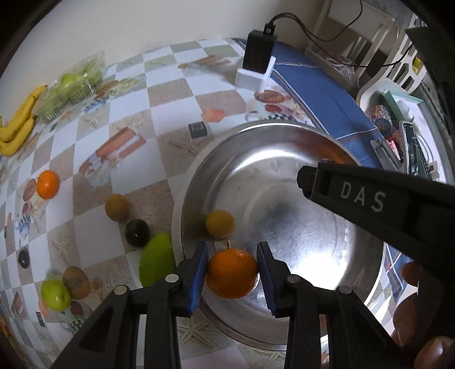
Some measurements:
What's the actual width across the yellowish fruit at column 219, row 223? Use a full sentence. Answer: A gripper closing on the yellowish fruit at column 219, row 223 needs an opening of about 2.6 cm.
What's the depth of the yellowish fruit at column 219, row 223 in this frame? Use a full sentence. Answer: The yellowish fruit at column 219, row 223 sits 14.7 cm from the camera.
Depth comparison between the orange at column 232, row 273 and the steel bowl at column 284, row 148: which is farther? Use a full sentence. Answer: Of the two, the orange at column 232, row 273 and the steel bowl at column 284, row 148, the farther is the steel bowl.
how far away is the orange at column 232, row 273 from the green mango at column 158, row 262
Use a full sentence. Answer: The green mango at column 158, row 262 and the orange at column 232, row 273 sit about 5.9 cm from each other.
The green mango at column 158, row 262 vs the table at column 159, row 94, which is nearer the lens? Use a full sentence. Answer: Depth-wise, of the green mango at column 158, row 262 and the table at column 159, row 94, the nearer is the green mango.
